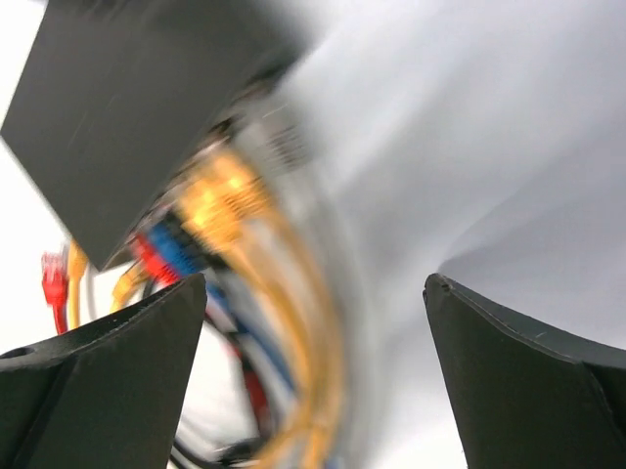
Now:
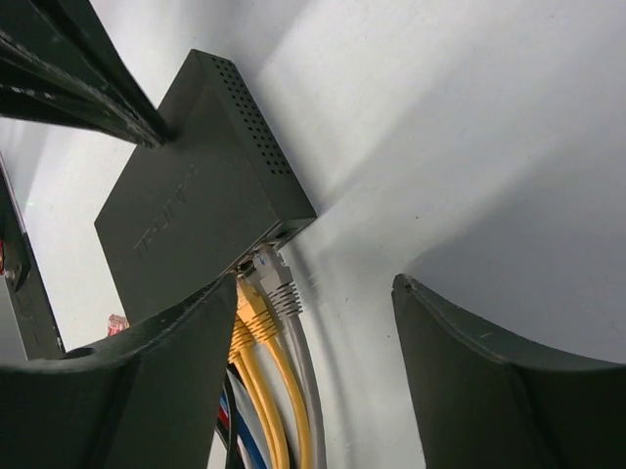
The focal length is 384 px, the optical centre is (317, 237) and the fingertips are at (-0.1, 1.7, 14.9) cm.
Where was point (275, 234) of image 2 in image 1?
[261, 73]
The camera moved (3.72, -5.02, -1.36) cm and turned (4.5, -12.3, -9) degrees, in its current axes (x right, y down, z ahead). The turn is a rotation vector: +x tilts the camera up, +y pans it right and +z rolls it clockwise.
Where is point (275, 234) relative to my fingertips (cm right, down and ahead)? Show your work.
In image 1: (261, 73)
Lens distortion: small
Without the rotation = (261, 73) rotated by (-4.5, 12.3, 9) degrees = (367, 108)
Shift in y = 108 − 234 = -126 px
Pixels from centre = 108 − 237 = -129 px
Depth = (focal length × move down − pixels from centre × move ahead) / shift = (384 × (-5.02) − (-129) × (-1.36)) / (-126) = (-1927.68 − 175.44) / (-126) = -2103.12 / (-126) = 16.7 cm
Right of the camera = (x − centre x) × depth / focal length = (275 − 317) × 16.7 / 384 = -1.8 cm
Down from the camera = (y − centre y) × depth / focal length = (234 − 237) × 16.7 / 384 = -0.1 cm
From the fingertips = (right, down, depth) − fingertips = (-1.8, -0.1, 16.7) − (-0.1, 1.7, 14.9) = (-1.7, -1.8, 1.8) cm
Would closing now pinch that exact spot? no
